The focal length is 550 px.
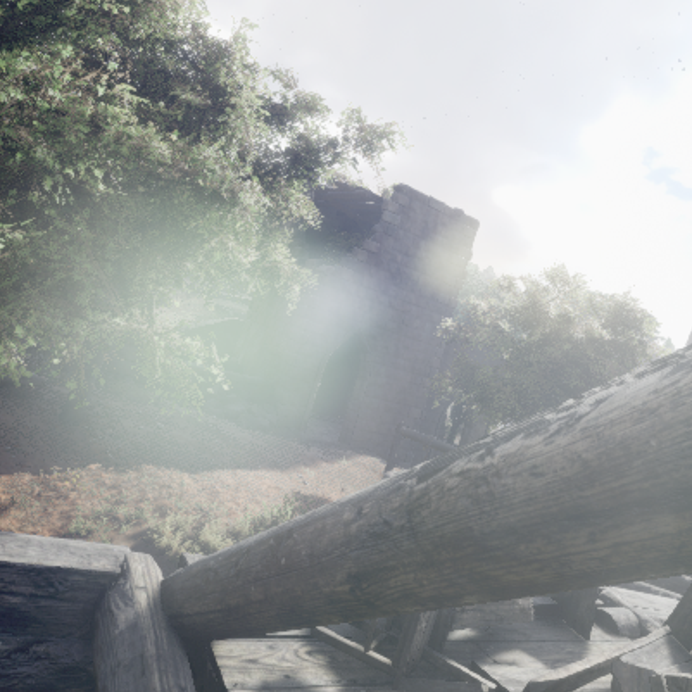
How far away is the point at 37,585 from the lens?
354cm

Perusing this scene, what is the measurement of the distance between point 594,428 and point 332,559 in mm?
1083

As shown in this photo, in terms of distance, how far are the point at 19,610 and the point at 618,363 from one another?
550 inches

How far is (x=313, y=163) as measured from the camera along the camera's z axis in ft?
35.1

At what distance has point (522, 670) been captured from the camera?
4.04 metres

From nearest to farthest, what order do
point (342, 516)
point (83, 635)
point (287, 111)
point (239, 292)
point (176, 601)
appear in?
point (342, 516)
point (176, 601)
point (83, 635)
point (287, 111)
point (239, 292)

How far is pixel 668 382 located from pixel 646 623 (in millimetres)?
5818

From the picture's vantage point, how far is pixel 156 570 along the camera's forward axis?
3817 mm

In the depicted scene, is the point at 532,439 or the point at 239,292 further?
the point at 239,292

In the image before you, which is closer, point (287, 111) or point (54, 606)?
point (54, 606)

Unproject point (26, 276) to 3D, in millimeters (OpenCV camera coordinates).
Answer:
(-2487, -582, 4625)

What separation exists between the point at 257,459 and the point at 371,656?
34.2 feet

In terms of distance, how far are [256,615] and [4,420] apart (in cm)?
1005

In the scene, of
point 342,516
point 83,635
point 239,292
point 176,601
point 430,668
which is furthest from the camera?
point 239,292

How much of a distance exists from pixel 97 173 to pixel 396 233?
1525 centimetres

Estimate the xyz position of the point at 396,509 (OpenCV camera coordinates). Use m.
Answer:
(0.16, 0.47, 1.68)

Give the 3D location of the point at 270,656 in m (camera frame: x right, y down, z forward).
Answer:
(-0.41, 1.78, 3.55)

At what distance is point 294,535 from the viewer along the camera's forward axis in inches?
89.4

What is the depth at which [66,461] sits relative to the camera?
33.0 ft

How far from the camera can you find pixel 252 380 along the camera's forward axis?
19.7 meters

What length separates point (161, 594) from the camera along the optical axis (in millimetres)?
3483

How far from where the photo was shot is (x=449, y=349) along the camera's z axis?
2355 cm

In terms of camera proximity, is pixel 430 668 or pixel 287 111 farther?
pixel 287 111
